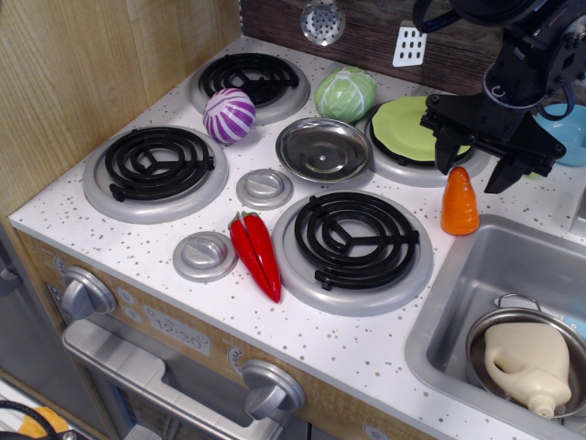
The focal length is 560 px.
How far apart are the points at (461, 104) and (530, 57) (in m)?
0.09
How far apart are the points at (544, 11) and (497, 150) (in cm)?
15.4
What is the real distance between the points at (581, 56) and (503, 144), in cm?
10.0
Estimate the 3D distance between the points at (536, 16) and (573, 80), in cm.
9.0
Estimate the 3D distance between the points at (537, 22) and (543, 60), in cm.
5.4
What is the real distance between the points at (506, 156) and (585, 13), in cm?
14.3
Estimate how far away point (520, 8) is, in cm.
24.4
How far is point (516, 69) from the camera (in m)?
0.34
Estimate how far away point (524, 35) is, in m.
0.28
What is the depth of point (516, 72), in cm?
34.5
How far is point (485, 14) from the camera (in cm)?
24.8
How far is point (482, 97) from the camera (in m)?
0.42
